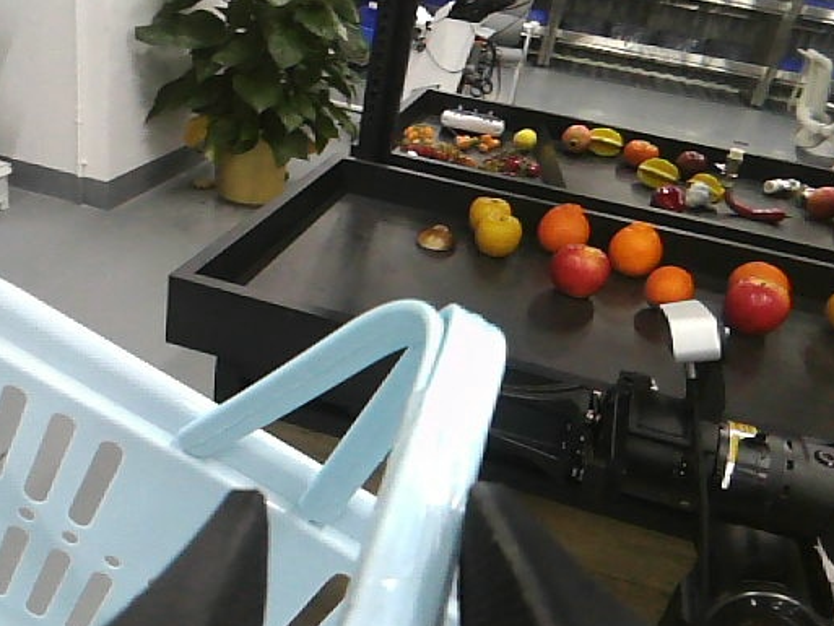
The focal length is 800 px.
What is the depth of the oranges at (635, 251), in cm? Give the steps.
Real size ≈ 9.9 cm
Edges: (635, 221), (635, 277)
Size in the image = 277 - 221 = 56 px
Depth = focal length · real size / size in the image = 800 · 9.9 / 56 = 141.4 cm
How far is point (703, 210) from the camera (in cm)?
185.7
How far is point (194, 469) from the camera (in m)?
0.248
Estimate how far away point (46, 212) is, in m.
2.895
